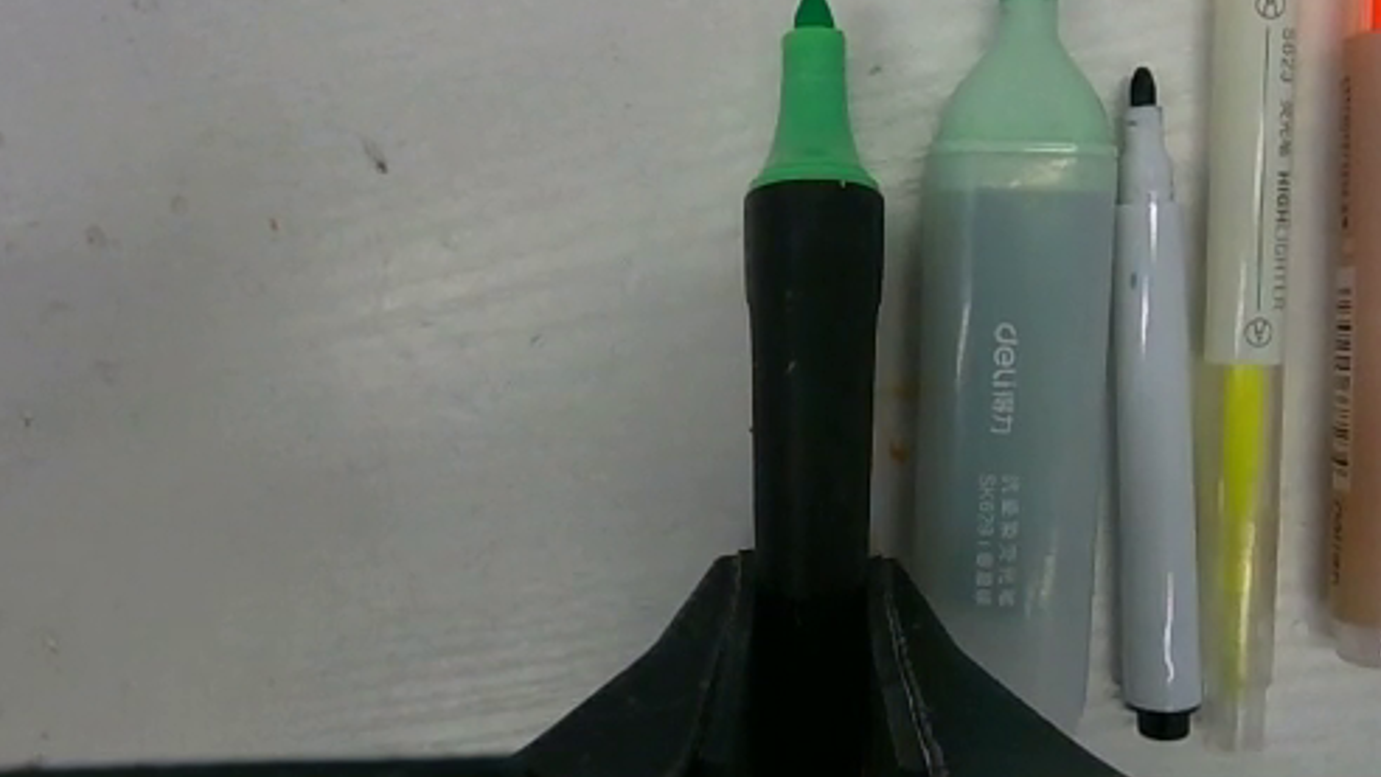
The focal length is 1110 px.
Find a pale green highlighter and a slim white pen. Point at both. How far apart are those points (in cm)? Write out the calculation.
Pale green highlighter: pixel (1017, 394), depth ≈ 13.8 cm
Slim white pen: pixel (1155, 422), depth ≈ 13.8 cm
Gap across the image ≈ 1.8 cm
Depth gap = 13.8 - 13.8 = 0.0 cm
Distance = √(gap across the image² + depth gap²) = √(1.8² + 0.0²) = 1.8 cm
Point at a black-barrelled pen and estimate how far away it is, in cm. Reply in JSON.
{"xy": [815, 366], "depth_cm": 12.2}
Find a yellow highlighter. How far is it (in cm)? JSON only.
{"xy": [1253, 281], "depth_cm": 13.9}
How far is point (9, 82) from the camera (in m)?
0.155
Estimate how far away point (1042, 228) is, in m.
0.135
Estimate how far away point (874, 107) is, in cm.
14.7
